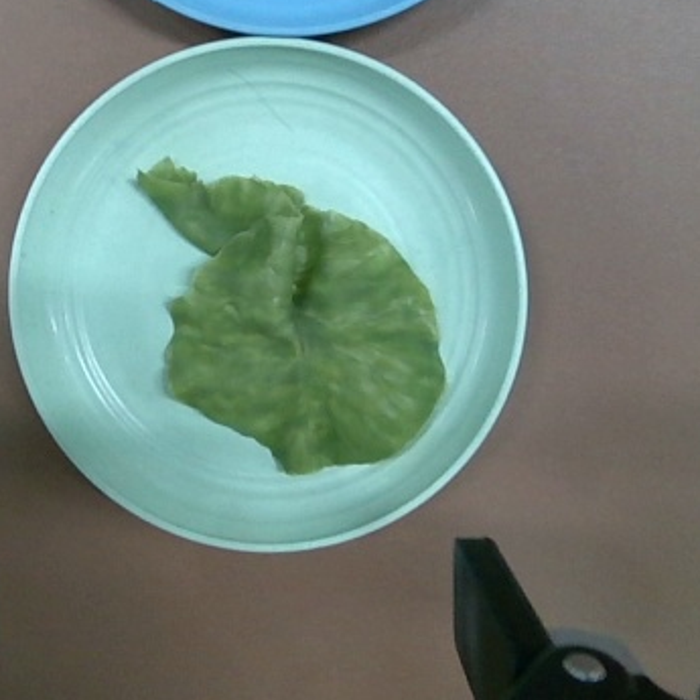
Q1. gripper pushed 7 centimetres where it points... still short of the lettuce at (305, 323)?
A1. Yes.

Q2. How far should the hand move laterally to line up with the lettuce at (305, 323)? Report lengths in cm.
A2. 2.3 centimetres to the right.

